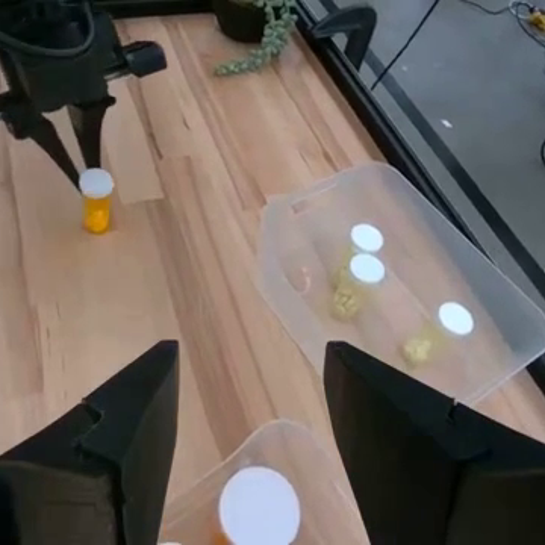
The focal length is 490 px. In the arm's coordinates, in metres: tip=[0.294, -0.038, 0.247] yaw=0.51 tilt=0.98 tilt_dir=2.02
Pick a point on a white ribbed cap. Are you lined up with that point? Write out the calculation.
White ribbed cap: at (454, 317)
Going straight down, the gripper lands at: (193, 532)
Gap right in the image ≈ 0.185 m
Gap up in the image ≈ 0.134 m
Image right, in the arm's axes = (cos(yaw), sin(yaw)) = (cos(0.51), sin(0.51)) = (0.873, 0.488)
Image up, in the arm's axes = (-sin(yaw), cos(yaw)) = (-0.488, 0.873)
Move = gap right · image right + gap up · image up = 0.185 · (0.873, 0.488) + 0.134 · (-0.488, 0.873) = (0.096, 0.207) m
Target = tip + move = (0.294, -0.038) + (0.096, 0.207) = (0.390, 0.169) m
Distance to move = √(0.096² + 0.207²) = 0.228 m
Lined up (within 0.02 m)? 0.228 ≥ 0.02, so no
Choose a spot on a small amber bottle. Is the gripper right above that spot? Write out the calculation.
Small amber bottle: at (96, 176)
Going straight down, the gripper lands at: (193, 532)
Gap right in the image ≈ -0.090 m
Gap up in the image ≈ 0.254 m
Image right, in the arm's axes = (cos(yaw), sin(yaw)) = (cos(0.51), sin(0.51)) = (0.873, 0.488)
Image up, in the arm's axes = (-sin(yaw), cos(yaw)) = (-0.488, 0.873)
Move = gap right · image right + gap up · image up = -0.090 · (0.873, 0.488) + 0.254 · (-0.488, 0.873) = (-0.203, 0.178) m
Target = tip + move = (0.294, -0.038) + (-0.203, 0.178) = (0.091, 0.140) m
Distance to move = √((-0.203)² + 0.178²) = 0.270 m
Lined up (within 0.02 m)? 0.270 ≥ 0.02, so no
